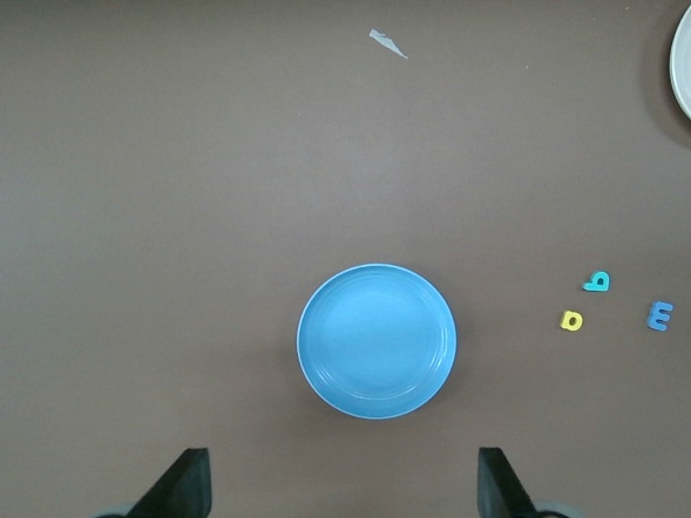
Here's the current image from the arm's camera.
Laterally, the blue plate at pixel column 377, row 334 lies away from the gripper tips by 0.013 m right.
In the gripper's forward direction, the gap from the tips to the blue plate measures 0.414 m.
